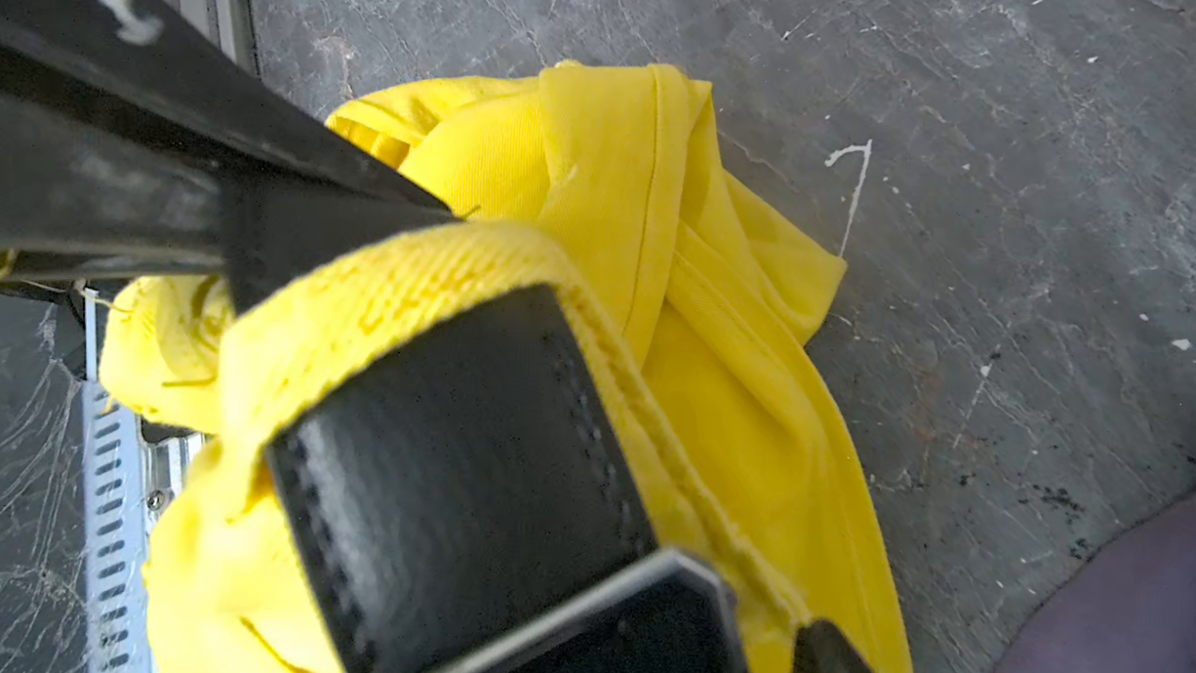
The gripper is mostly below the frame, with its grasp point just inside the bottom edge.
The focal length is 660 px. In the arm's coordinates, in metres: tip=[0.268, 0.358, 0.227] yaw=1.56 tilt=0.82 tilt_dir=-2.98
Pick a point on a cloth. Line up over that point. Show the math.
Cloth: pixel (577, 165)
Going straight down, the gripper lands at: (635, 648)
Gap right in the image ≈ -0.050 m
Gap up in the image ≈ 0.148 m
Image right, in the arm's axes = (cos(yaw), sin(yaw)) = (cos(1.56), sin(1.56)) = (0.011, 1.000)
Image up, in the arm's axes = (-sin(yaw), cos(yaw)) = (-1.000, 0.011)
Move = gap right * image right + gap up * image up = -0.050 * (0.011, 1.000) + 0.148 * (-1.000, 0.011) = (-0.149, -0.048) m
Target = tip + move = (0.268, 0.358) + (-0.149, -0.048) = (0.119, 0.310) m
Length of the move = sqrt((-0.149)^2 + (-0.048)^2) = 0.157 m
Lined up already (within 0.02 m)? 0.157 >= 0.02, so no
